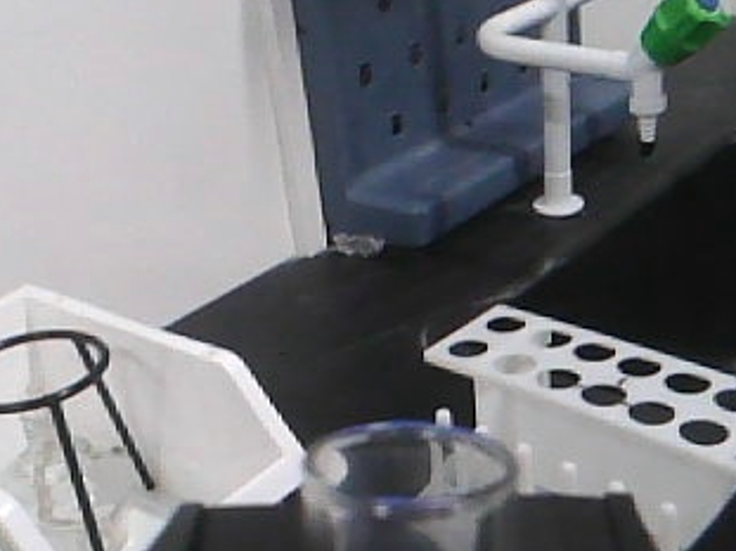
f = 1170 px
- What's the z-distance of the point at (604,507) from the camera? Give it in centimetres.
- 11.4cm
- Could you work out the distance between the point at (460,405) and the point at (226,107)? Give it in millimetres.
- 315mm
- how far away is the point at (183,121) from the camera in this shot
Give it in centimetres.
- 89.4cm
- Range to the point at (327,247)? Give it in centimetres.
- 102.1cm
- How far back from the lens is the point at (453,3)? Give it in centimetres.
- 107.0cm
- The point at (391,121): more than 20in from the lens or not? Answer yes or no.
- Yes
